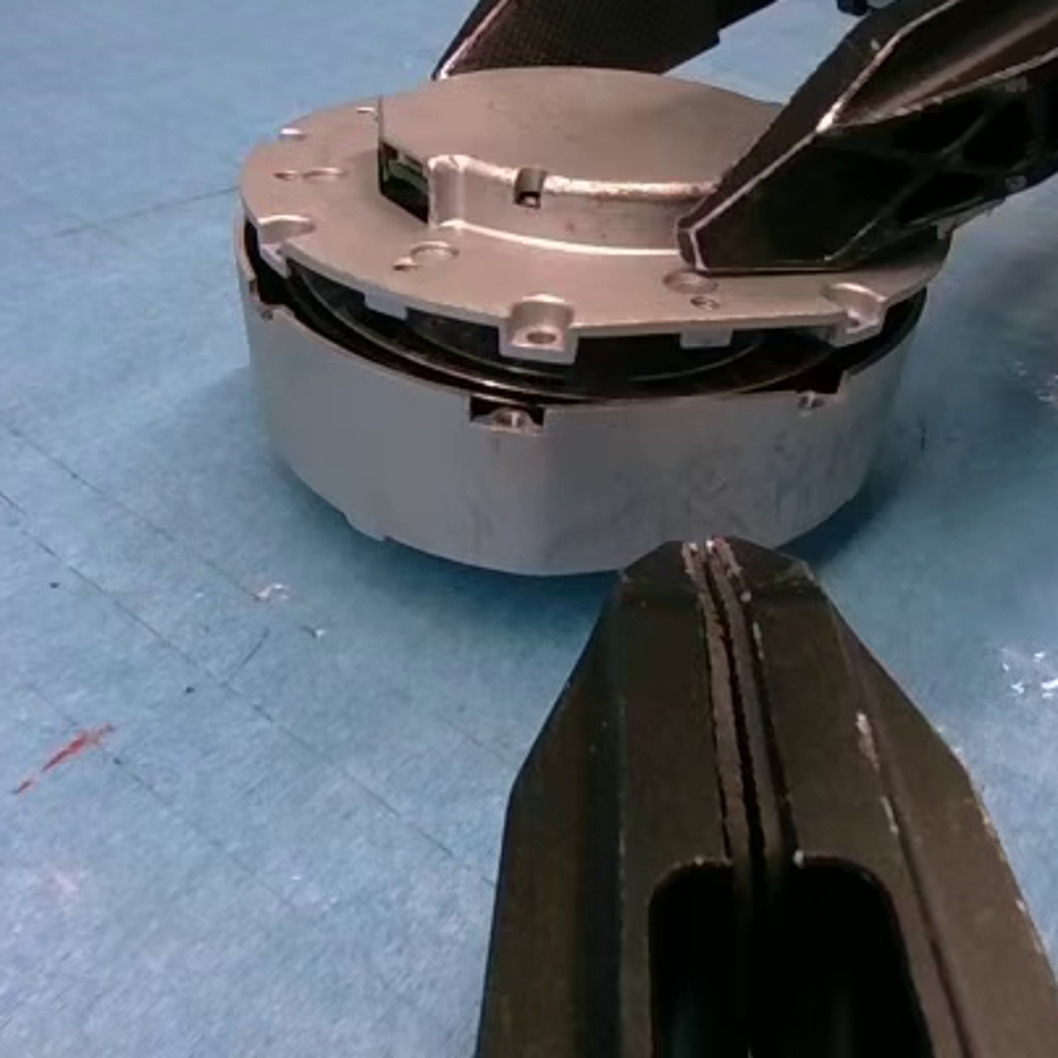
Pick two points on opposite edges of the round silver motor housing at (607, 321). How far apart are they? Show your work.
Physical size ~ 8.2 cm
Endpoints: (245, 321), (912, 321)
Size in pixels = 912 - 245 = 667 px
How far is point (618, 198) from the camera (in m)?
0.11
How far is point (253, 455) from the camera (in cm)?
15.3
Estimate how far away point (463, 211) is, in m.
0.12
